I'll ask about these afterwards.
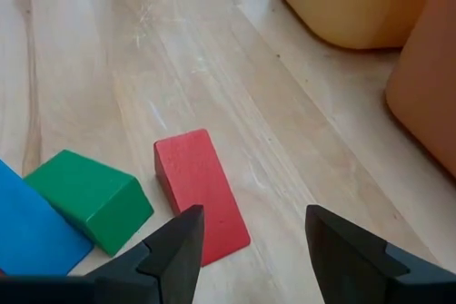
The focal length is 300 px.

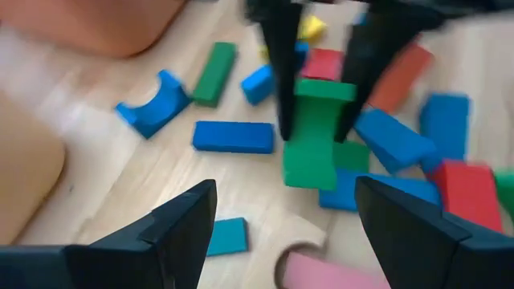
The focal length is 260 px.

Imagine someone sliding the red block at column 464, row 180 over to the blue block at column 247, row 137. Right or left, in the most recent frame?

Left.

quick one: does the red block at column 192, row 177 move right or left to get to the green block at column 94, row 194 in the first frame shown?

Left.

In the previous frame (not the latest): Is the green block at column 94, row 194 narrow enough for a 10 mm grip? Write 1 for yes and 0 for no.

0

